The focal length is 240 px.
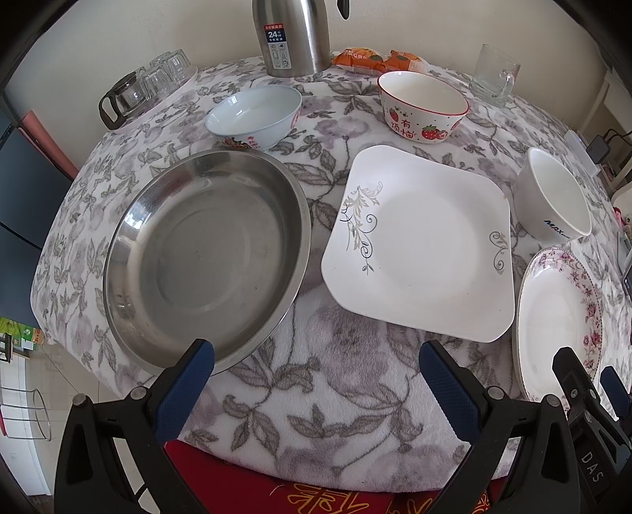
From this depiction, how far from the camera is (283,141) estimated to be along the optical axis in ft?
0.87

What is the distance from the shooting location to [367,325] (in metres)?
0.18

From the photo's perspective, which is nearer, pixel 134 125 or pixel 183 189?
pixel 183 189

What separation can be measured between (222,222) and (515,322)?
291 mm

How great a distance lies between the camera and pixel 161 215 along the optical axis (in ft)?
0.80

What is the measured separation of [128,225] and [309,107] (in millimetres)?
280

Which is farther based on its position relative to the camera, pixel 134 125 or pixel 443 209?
pixel 134 125

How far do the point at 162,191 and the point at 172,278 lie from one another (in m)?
0.11

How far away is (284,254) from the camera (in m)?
0.21

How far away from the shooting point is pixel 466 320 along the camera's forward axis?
0.519 ft

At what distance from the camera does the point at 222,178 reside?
9.68 inches

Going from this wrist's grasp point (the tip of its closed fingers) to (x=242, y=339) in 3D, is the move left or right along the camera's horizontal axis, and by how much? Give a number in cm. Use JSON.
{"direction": "left", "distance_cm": 5.6}

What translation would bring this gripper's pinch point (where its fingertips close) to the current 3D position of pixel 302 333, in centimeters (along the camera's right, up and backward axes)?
(-0.9, -1.4, -5.8)

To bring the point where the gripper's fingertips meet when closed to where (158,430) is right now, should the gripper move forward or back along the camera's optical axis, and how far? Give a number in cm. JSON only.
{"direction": "back", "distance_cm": 7.9}

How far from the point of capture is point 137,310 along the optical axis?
20.6 centimetres

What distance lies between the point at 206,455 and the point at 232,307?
0.464 ft

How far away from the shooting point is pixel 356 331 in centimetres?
18.4

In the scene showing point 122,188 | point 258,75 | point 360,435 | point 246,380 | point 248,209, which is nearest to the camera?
point 360,435

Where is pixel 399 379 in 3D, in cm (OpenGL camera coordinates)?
(6.6, -8.4, -16.8)

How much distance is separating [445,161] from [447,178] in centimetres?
5.2

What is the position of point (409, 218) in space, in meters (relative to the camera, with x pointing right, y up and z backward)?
(0.087, 0.049, -0.208)

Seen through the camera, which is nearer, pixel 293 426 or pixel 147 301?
pixel 293 426

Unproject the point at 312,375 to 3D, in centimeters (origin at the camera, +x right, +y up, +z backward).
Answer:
(-0.2, -8.0, -17.6)

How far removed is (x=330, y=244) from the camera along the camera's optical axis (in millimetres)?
183

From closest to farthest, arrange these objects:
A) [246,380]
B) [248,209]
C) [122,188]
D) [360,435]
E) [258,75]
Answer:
1. [360,435]
2. [246,380]
3. [248,209]
4. [122,188]
5. [258,75]

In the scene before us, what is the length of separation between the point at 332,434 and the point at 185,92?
638 mm

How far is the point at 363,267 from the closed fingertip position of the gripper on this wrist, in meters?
0.08
